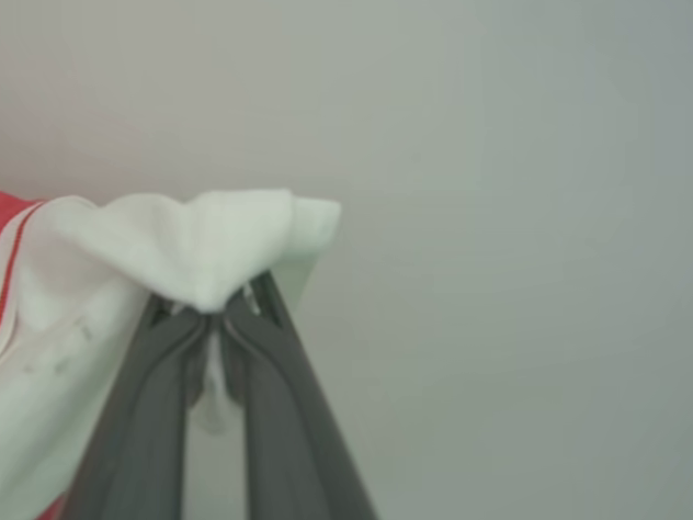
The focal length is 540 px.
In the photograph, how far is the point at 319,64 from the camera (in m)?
0.282

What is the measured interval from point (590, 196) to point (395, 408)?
0.622ft

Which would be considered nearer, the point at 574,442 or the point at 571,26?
the point at 571,26

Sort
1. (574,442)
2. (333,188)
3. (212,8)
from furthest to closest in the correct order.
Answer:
(574,442), (333,188), (212,8)

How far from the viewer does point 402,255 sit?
1.117 ft

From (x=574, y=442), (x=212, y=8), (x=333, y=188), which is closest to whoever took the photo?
(x=212, y=8)

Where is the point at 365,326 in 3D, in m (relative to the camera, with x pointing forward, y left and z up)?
(0.371, -0.011, -0.043)

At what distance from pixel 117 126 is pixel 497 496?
1.251ft

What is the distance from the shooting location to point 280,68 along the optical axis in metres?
0.283

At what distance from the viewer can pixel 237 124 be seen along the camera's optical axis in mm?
300

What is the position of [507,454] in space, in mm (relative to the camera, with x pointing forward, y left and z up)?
(421, -108, -135)

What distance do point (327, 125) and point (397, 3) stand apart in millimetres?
70

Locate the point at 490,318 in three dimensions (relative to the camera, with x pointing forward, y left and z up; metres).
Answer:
(0.361, -0.084, -0.035)

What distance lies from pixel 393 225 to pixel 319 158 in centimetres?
5.9

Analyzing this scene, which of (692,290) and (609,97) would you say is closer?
(609,97)

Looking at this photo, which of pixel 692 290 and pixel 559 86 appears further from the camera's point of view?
pixel 692 290

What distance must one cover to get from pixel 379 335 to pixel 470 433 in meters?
0.103

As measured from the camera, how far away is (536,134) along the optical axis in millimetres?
299

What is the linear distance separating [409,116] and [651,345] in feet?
0.655

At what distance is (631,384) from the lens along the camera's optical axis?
38.0 centimetres

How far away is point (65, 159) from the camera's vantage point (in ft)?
1.031

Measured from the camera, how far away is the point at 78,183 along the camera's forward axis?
0.323 m

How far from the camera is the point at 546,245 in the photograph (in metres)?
0.332
